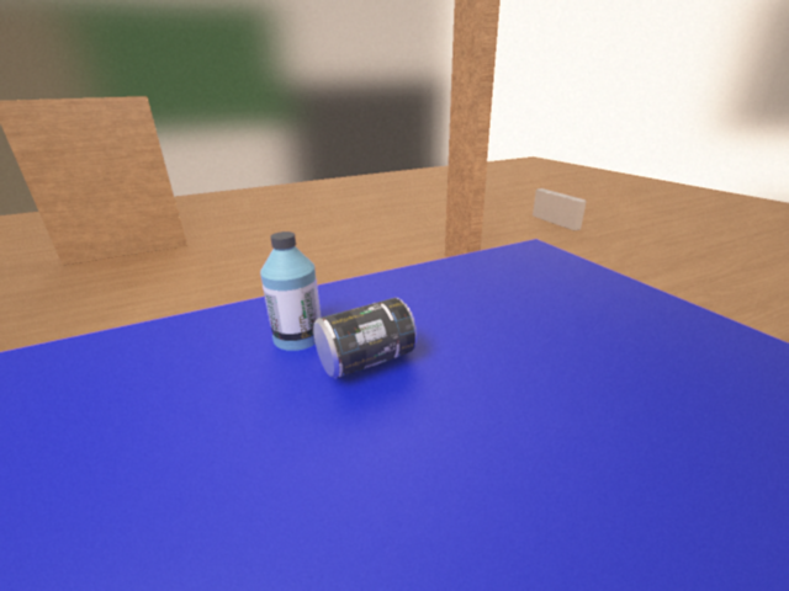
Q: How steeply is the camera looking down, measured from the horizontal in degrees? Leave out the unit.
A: 27
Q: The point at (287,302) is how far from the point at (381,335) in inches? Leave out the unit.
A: 5
